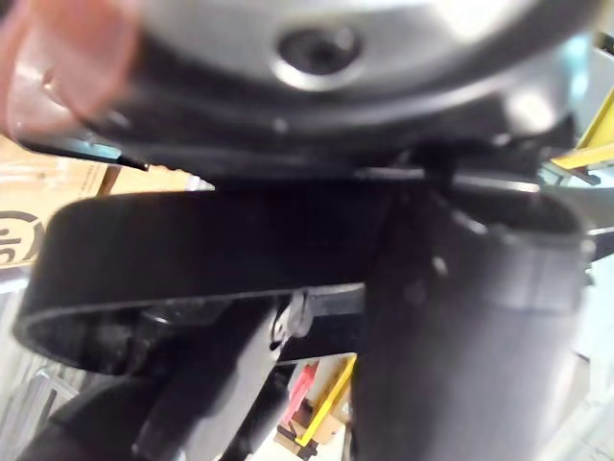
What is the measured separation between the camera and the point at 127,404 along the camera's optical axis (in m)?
0.077

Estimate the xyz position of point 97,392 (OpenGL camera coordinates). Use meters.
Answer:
(-0.063, -0.041, -0.079)

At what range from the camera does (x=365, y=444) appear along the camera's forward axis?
0.067m

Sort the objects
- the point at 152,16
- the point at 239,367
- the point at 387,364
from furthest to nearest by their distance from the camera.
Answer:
the point at 239,367
the point at 387,364
the point at 152,16

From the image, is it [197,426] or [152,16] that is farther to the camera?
[197,426]

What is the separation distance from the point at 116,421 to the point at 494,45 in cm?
11.2

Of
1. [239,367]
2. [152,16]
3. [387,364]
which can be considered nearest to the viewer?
[152,16]

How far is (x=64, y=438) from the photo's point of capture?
0.068 meters

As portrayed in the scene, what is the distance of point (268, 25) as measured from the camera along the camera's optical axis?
3.8 cm

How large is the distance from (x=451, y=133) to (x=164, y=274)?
0.211 ft

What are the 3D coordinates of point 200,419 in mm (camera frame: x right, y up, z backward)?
(-33, -47, -77)

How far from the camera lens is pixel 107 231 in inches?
2.59

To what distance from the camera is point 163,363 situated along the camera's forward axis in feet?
0.271

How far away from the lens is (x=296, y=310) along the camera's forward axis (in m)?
0.102

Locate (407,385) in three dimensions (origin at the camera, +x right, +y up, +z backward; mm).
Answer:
(17, -27, -55)

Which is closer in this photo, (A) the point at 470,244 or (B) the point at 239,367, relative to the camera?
(A) the point at 470,244

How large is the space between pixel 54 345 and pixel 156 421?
35mm

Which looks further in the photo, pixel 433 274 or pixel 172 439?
pixel 172 439

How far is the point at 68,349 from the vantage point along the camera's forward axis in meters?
0.080

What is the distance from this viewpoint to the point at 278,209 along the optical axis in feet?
0.221

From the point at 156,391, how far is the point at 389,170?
0.086 meters

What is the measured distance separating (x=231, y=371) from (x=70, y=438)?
0.131 feet

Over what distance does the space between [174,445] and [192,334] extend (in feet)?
0.090
